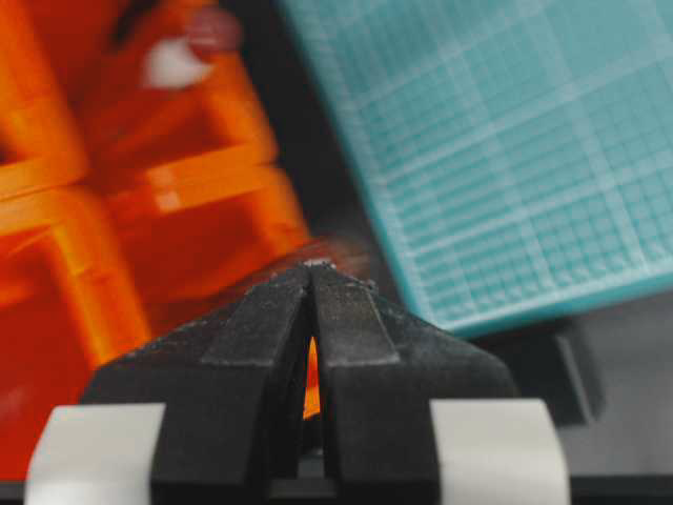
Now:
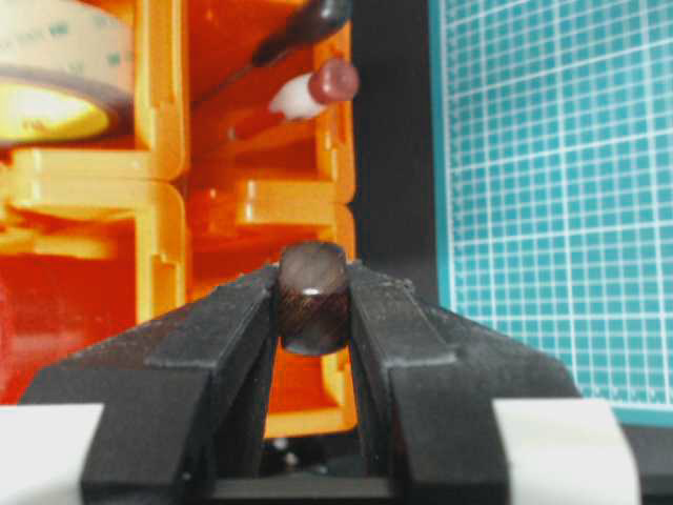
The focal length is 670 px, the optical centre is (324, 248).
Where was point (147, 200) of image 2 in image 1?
[54, 211]
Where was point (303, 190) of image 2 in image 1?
[222, 159]
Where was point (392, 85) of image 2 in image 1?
[270, 37]
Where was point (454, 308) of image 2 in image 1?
[404, 244]
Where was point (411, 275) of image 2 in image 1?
[349, 225]
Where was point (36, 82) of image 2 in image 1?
out of view
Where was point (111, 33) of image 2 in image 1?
out of view
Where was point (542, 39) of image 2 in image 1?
out of view
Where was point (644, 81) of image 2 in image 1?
out of view
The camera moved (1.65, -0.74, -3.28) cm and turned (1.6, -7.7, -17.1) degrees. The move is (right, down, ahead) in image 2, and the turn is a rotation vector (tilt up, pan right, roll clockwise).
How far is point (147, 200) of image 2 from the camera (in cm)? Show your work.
Same point in image 1: (54, 211)
Lens distortion: small
Corrected for the turn = (54, 211) rotated by (-1.6, 7.7, 17.1) degrees = (172, 169)
Parallax in y = 169 - 200 = -31 px
Pixels from centre = 169 - 248 = -79 px
Depth = (focal length · move down - pixels from centre · move ahead) / parallax = (670 · (-0.74) - (-79) · (-3.28)) / (-31) = (-495.8 - 259.12) / (-31) = -754.92 / (-31) = 24.4 cm
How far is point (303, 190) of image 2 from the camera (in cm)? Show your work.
Same point in image 1: (222, 159)
Lens distortion: small
Corrected for the turn = (222, 159) rotated by (-1.6, 7.7, 17.1) degrees = (339, 166)
Parallax in x = 339 - 303 = 36 px
Pixels from centre = 339 - 324 = 15 px
Depth = (focal length · move right - pixels from centre · move ahead) / parallax = (670 · 1.65 - 15 · (-3.28)) / 36 = (1105.5 - (-49.2)) / 36 = 1154.7 / 36 = 32.1 cm
